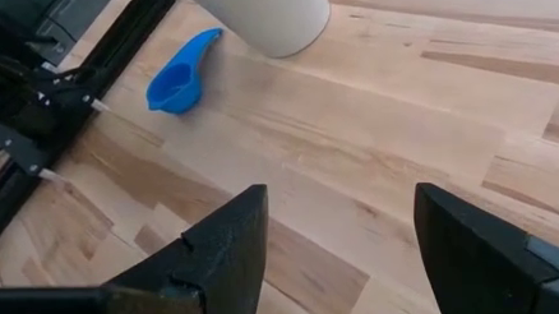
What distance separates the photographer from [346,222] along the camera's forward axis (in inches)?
12.36

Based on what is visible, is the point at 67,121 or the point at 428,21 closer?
the point at 428,21

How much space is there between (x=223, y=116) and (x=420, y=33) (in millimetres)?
211

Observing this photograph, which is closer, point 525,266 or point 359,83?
point 525,266

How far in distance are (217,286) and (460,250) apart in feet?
0.152

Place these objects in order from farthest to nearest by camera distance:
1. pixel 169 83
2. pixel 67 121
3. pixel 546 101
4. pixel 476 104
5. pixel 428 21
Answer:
pixel 67 121, pixel 169 83, pixel 428 21, pixel 476 104, pixel 546 101

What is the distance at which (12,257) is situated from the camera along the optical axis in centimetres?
51.5

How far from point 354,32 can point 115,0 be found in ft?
1.594

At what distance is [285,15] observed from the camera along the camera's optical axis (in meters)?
0.379

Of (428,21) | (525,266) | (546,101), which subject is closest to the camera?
(525,266)

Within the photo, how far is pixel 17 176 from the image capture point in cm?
55.3

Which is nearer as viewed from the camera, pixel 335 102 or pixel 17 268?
pixel 335 102

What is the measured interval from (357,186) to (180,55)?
27.4 centimetres

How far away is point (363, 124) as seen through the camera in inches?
13.60

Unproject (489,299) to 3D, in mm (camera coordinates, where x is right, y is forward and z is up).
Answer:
(36, 70, -24)

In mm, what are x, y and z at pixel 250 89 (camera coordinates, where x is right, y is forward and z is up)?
(-29, 435, 71)

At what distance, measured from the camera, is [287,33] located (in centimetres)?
39.8

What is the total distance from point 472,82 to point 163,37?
0.421 m

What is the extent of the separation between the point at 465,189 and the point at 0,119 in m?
0.521

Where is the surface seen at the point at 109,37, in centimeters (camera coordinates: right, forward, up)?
(-25.2, 61.9, 17.7)

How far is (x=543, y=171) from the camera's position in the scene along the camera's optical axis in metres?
0.258

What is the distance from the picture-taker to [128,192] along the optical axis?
18.13 inches

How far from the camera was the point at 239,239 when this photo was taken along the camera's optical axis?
0.077 metres
